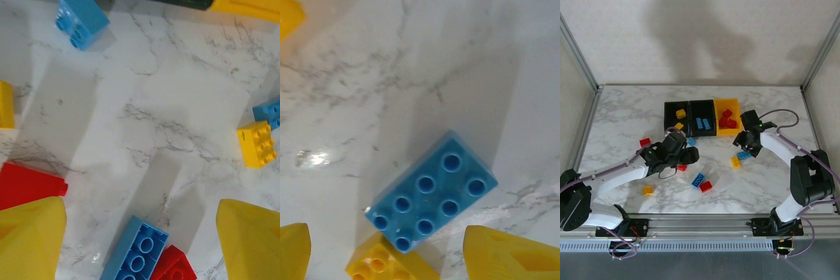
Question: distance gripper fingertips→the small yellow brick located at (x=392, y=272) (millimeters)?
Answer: 58 millimetres.

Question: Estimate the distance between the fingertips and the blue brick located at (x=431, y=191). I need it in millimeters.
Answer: 34 millimetres.

